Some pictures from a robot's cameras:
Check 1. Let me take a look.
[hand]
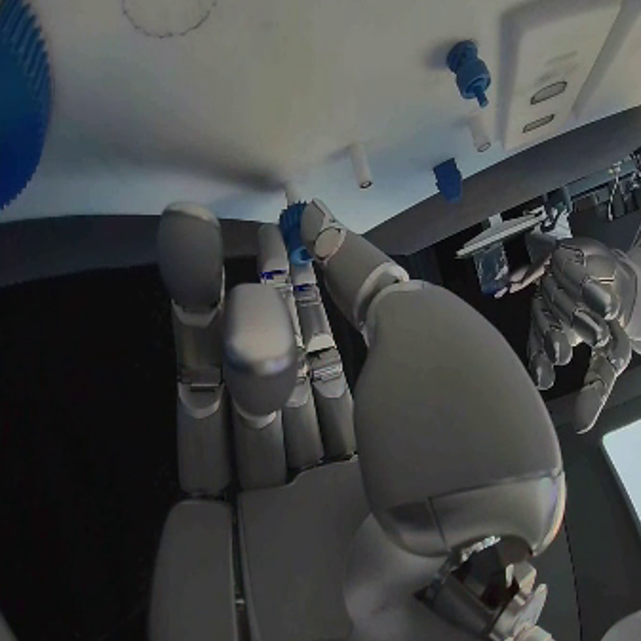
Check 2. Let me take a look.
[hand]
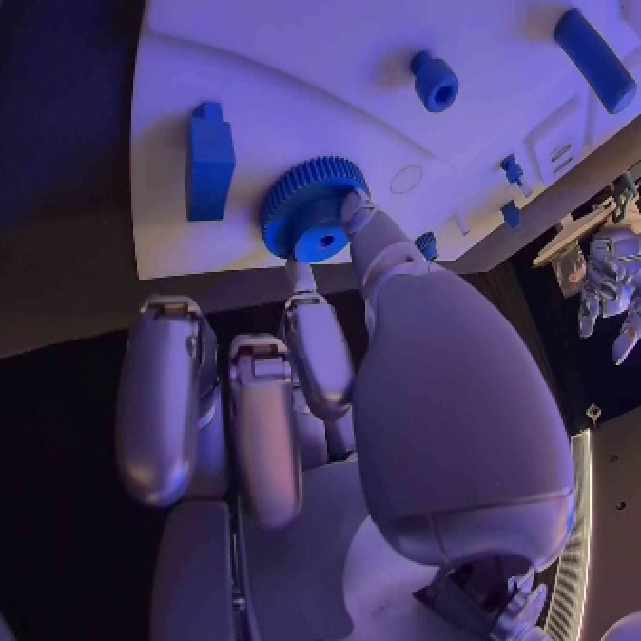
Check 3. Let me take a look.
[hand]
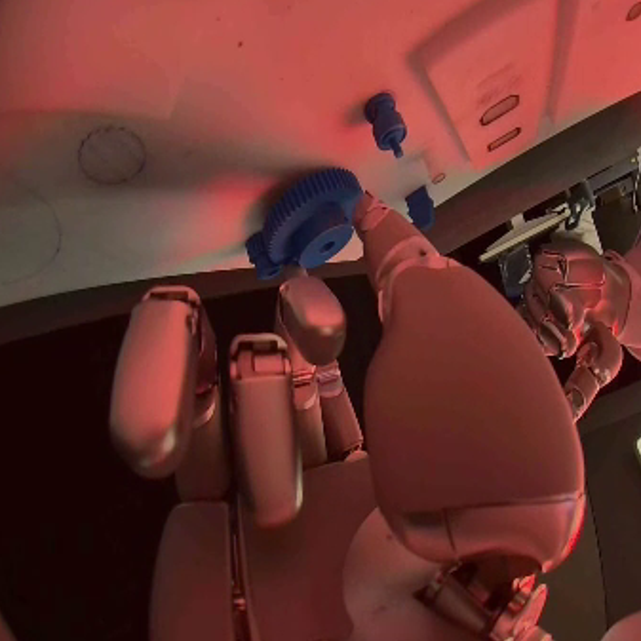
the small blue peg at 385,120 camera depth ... 8.5 cm.
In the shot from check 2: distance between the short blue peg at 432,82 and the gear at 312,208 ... 7.0 cm.
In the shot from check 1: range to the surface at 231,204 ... 13.4 cm.
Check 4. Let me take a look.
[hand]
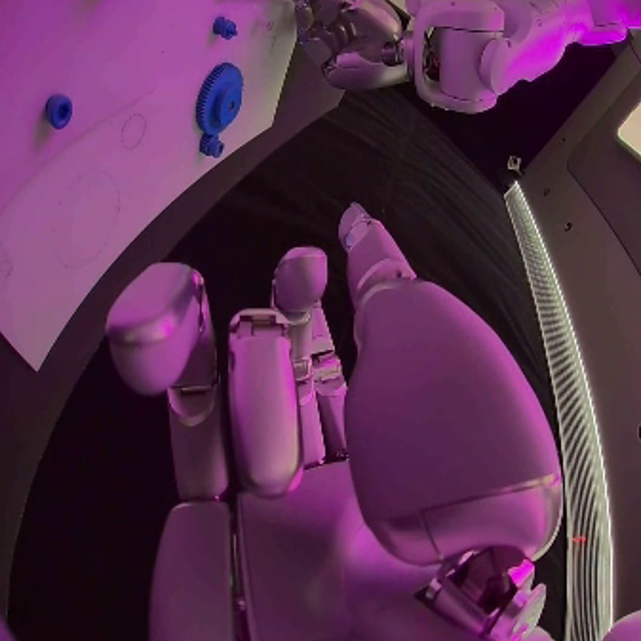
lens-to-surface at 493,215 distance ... 183.0 cm.
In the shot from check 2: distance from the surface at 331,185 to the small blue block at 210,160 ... 6.3 cm.
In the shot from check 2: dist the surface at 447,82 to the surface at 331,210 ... 6.9 cm.
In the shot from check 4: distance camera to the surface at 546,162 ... 179.1 cm.
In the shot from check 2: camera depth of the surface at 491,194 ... 19.9 cm.
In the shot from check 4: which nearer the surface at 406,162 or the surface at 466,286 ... The surface at 466,286.
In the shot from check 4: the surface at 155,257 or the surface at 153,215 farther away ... The surface at 155,257.
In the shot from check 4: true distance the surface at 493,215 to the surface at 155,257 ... 241.0 cm.
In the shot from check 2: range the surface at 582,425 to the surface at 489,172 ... 309.3 cm.
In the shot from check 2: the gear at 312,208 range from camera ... 11.6 cm.
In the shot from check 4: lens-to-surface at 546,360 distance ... 119.5 cm.
